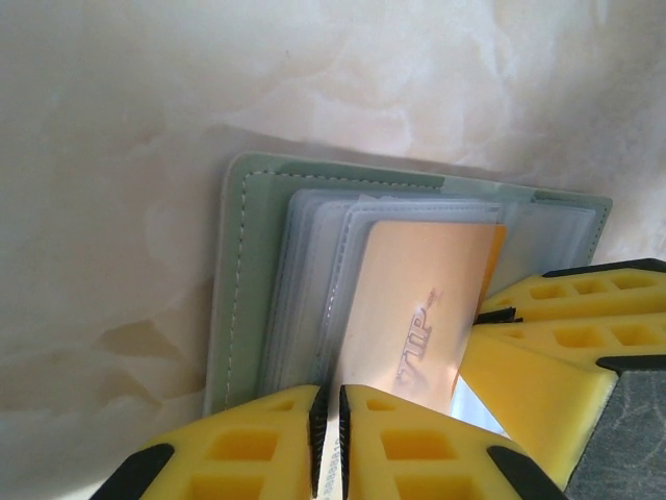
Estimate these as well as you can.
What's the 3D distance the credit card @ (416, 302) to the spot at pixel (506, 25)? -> 0.074 m.
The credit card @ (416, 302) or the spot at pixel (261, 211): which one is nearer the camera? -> The spot at pixel (261, 211).
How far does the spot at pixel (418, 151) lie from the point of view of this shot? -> 0.100 m.
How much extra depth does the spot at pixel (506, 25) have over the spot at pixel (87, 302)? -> 0.034 m.
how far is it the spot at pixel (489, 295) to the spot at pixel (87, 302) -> 0.118 m.
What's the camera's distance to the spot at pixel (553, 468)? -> 0.097 m.
